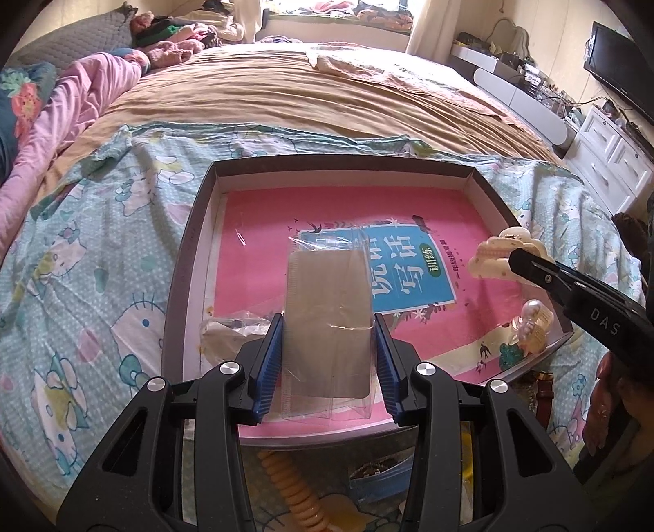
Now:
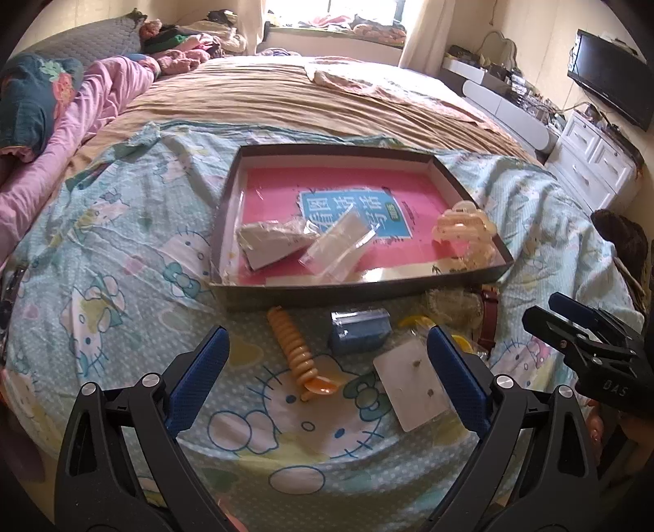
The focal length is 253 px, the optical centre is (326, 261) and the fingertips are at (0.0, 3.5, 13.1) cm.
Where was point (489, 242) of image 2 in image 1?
[546, 303]
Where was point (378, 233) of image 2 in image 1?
[413, 301]
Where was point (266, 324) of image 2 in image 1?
[258, 458]
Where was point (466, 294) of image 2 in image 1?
[520, 391]
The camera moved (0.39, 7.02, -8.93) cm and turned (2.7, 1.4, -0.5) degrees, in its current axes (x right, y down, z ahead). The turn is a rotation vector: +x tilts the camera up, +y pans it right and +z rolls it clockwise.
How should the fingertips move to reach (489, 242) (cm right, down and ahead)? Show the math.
In image 1: (546, 303)
Lens distortion: too large to triangulate
Depth by eye ≈ 23.9 cm
Right of the camera ≈ 18.1 cm
Down from the camera ≈ -2.1 cm
Offset = (right, down, depth) - fingertips = (18.1, -2.1, 23.9) - (0.0, 3.5, 13.1) = (18.1, -5.6, 10.8) cm
Is that point where the fingertips would close? no
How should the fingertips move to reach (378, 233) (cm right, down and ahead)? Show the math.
In image 1: (413, 301)
Lens distortion: small
Without the rotation = (413, 301) rotated by (-2.7, -1.4, 0.5) degrees = (406, 314)
Shift in y = 314 - 233 = 81 px
Pixels from centre = 314 - 261 = 53 px
Depth = (focal length · move down - pixels from centre · move ahead) / shift = (253 · 7.02 - 53 · (-8.93)) / 81 = (1776.06 - (-473.29)) / 81 = 2249.35 / 81 = 27.8 cm
Right of the camera = (x - centre x) · depth / focal length = (378 - 326) · 27.8 / 253 = 5.7 cm
Down from the camera = (y - centre y) · depth / focal length = (233 - 261) · 27.8 / 253 = -3.1 cm
Offset = (right, down, depth) - fingertips = (5.7, -3.1, 27.8) - (0.0, 3.5, 13.1) = (5.7, -6.6, 14.7) cm
Is that point where the fingertips would close? no
